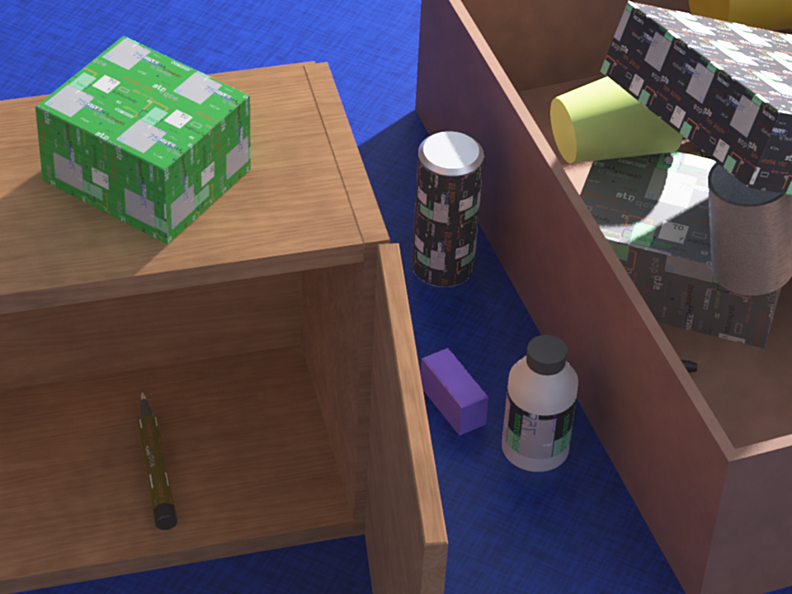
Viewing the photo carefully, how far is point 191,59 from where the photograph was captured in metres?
2.099

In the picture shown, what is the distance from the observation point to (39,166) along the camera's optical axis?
1532mm

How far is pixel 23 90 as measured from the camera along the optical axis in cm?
205.9

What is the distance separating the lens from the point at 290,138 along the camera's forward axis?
156.2 cm

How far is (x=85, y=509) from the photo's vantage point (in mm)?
1693

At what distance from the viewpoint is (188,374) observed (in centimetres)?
179.4

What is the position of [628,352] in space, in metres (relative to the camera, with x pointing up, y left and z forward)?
(-0.042, -0.173, 1.684)

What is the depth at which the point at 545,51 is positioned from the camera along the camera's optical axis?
205.6 centimetres

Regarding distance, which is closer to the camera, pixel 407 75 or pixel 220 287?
pixel 220 287

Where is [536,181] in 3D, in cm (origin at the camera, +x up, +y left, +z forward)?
(9.1, -11.2, 179.3)

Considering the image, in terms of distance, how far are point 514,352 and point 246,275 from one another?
1.368ft

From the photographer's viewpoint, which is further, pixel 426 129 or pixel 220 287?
pixel 426 129

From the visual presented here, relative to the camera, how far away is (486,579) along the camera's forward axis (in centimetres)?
168.2

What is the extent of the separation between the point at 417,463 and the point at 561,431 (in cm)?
39.2

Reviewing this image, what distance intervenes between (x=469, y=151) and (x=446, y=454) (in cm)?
24.7

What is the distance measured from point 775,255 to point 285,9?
0.616 metres

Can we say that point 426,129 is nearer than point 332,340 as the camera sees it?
No
